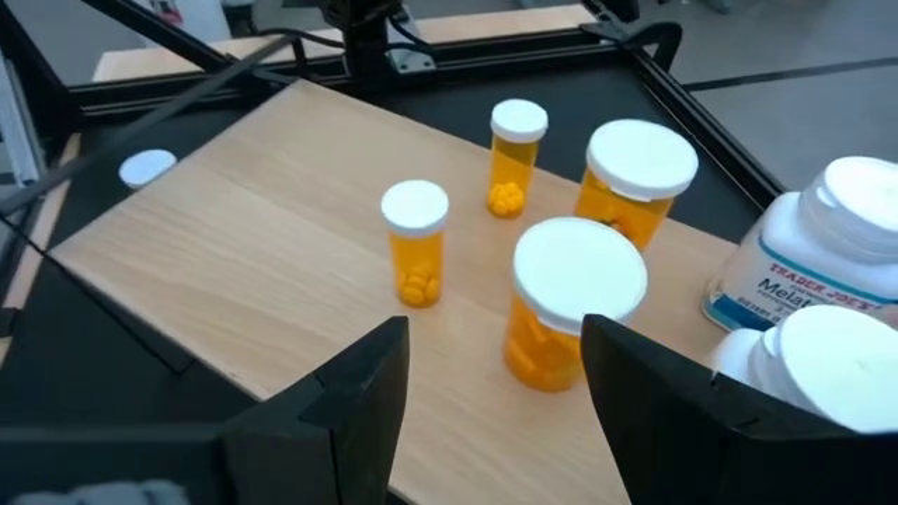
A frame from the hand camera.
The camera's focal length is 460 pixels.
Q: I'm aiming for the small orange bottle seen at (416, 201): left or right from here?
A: Left.
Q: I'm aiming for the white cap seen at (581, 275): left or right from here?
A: Right.
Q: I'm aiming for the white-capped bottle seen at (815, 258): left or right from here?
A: Right.
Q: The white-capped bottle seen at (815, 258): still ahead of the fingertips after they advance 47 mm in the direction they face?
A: Yes.
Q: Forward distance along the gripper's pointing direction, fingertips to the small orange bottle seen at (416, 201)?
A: 7.9 cm.
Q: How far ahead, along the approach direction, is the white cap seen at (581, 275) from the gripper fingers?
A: 4.4 cm.
